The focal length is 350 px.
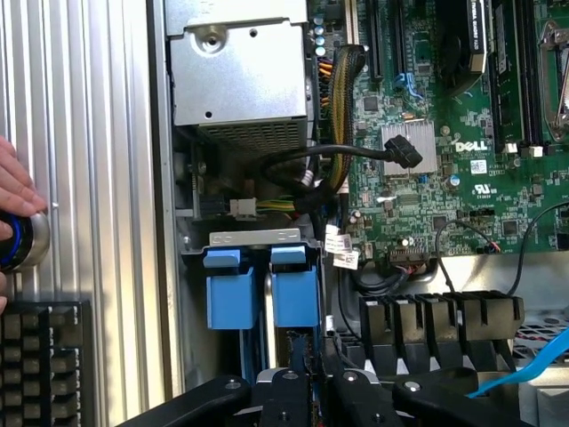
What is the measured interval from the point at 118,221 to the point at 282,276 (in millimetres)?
236

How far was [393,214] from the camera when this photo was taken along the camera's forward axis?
30.1cm

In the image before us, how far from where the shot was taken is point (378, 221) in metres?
0.302

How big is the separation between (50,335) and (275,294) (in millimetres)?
257

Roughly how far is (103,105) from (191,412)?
0.337 m

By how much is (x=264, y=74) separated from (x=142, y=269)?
0.247m

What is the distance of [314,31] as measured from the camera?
305 millimetres

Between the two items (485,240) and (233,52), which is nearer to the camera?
(233,52)

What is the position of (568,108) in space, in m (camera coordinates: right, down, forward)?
(0.239, -0.092, 0.291)

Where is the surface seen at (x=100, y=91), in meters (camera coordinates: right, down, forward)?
(-0.182, -0.126, 0.345)

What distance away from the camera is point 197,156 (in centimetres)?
18.9

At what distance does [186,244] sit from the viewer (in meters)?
0.187

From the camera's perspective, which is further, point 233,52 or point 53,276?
point 53,276

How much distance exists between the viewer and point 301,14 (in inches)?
6.31

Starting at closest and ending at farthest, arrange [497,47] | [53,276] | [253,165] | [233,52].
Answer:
1. [233,52]
2. [253,165]
3. [497,47]
4. [53,276]

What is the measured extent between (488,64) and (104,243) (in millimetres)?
387

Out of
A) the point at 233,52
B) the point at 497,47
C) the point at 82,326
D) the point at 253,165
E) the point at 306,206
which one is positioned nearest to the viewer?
the point at 233,52

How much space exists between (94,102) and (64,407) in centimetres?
28.3

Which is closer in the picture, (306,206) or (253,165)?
(306,206)

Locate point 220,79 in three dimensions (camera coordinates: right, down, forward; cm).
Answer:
(-3.0, -6.5, 16.3)

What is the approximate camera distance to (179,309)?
16.3 centimetres

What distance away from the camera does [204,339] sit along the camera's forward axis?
0.663 ft

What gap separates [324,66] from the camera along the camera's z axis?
0.277 meters
